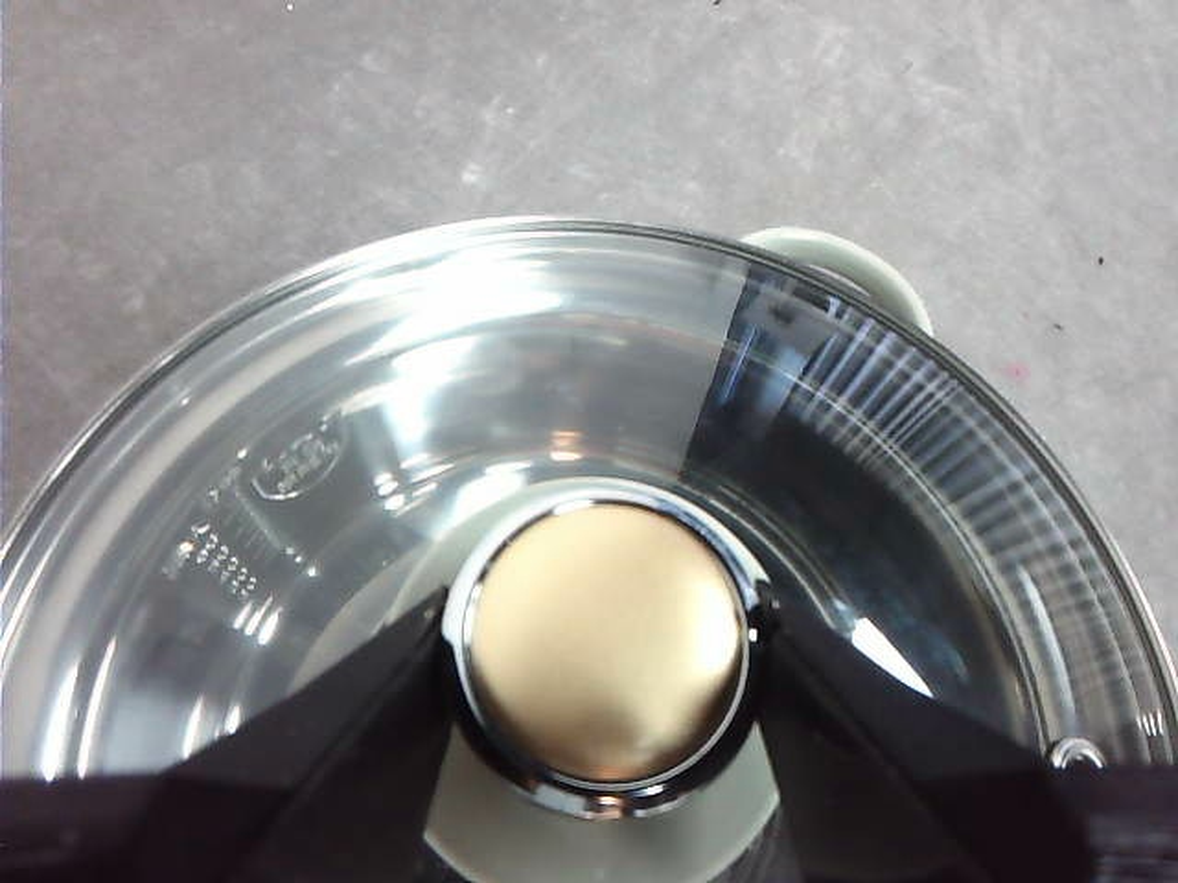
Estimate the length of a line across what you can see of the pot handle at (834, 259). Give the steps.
Physical size ≈ 5.0 cm
Endpoints: (773, 228), (925, 306)
Size in the image = √((925 - 773)² + (306 - 228)²) = 171 px
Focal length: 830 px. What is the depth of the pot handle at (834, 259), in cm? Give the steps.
Depth = focal length · physical size / size in the image = 830 · 5.0 / 171 = 24.3 cm
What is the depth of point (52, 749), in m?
0.164
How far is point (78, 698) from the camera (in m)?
0.170
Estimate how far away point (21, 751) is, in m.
0.160
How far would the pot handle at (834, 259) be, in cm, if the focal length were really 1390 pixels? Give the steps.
Depth = focal length · physical size / size in the image = 1390 · 5.0 / 171 = 40.6 cm
